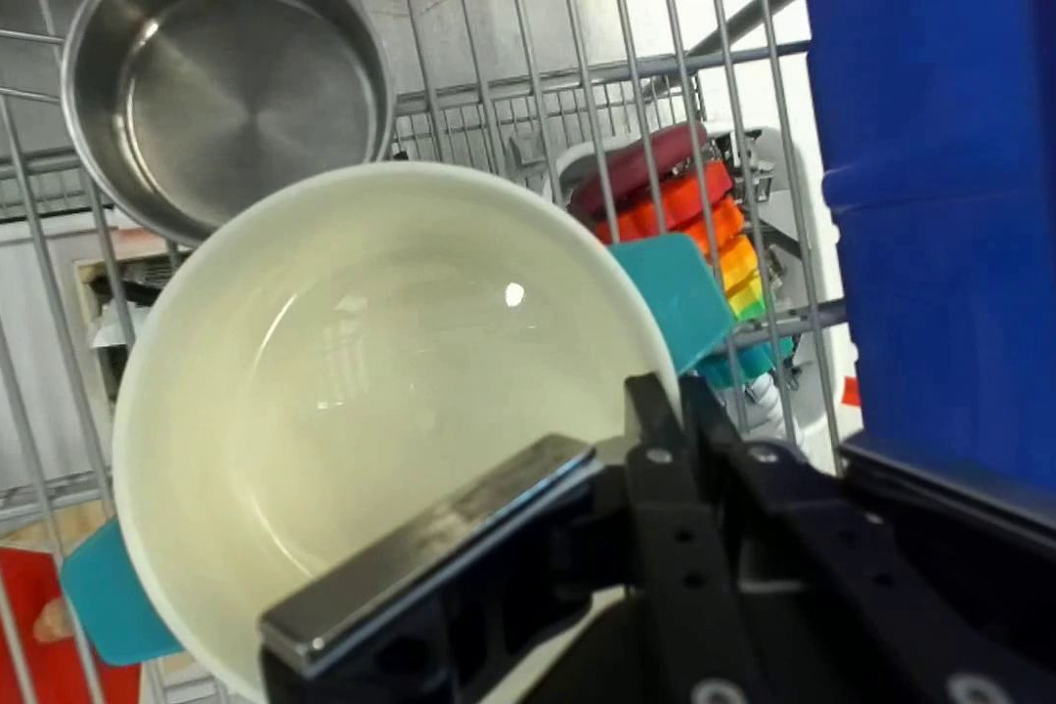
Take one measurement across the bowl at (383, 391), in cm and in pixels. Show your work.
Physical size ~ 12.4 cm
Opposite edges: (126, 539), (580, 227)
Size in pixels = sqrt((580 - 126)**2 + (539 - 227)**2) = 551 px
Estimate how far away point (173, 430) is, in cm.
17.5
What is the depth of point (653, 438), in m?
0.135
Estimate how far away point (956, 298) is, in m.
0.247
